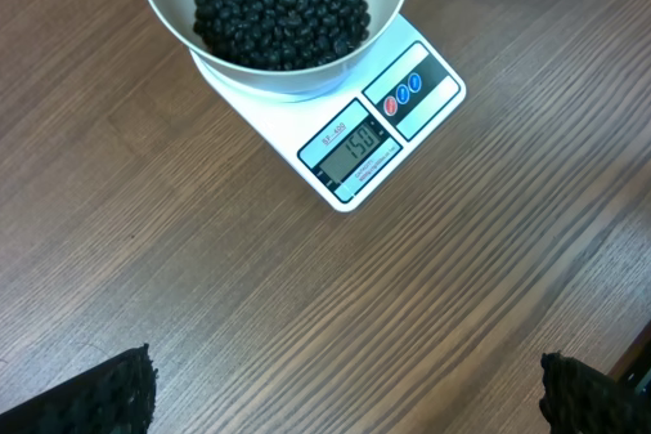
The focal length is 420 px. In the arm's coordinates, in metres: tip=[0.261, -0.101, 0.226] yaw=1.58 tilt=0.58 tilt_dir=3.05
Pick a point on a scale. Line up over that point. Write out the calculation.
Scale: pixel (369, 137)
Where the gripper would land: (337, 304)
Offset right in the image ≈ 0.023 m
Offset up in the image ≈ 0.132 m
Image right, in the arm's axes = (cos(yaw), sin(yaw)) = (cos(1.58), sin(1.58)) = (-0.009, 1.000)
Image up, in the arm's axes = (-sin(yaw), cos(yaw)) = (-1.000, -0.009)
Move = offset right · image right + offset up · image up = 0.023 · (-0.009, 1.000) + 0.132 · (-1.000, -0.009) = (-0.132, 0.022) m
New position = tip + move = (0.261, -0.101) + (-0.132, 0.022) = (0.129, -0.079) m
Length of the move = √((-0.132)² + 0.022²) = 0.134 m
Lined up already (within 0.02 m)? 0.134 ≥ 0.02, so no
